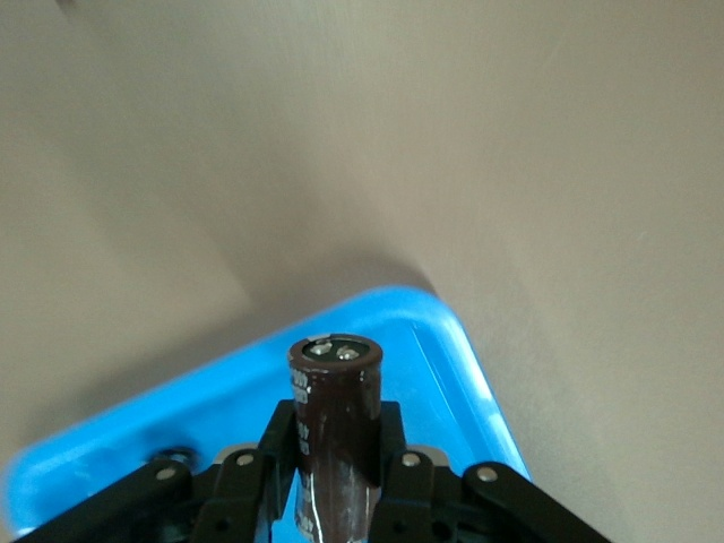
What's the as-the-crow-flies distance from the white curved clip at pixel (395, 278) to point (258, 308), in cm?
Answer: No white curved clip visible
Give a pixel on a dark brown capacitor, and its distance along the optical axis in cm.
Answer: (333, 434), 12.7 cm
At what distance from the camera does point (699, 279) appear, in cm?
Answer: Roughly 23.5 cm
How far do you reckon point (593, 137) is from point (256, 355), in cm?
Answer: Roughly 20.2 cm
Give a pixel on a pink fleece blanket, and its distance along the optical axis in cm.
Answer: Not in view
